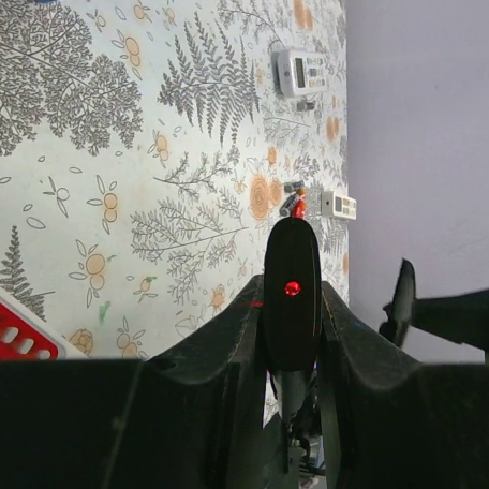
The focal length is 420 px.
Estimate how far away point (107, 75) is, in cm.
23.3
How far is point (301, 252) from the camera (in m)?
0.11
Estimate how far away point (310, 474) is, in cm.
57.0
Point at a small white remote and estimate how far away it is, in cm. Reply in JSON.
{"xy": [300, 68], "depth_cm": 46.5}
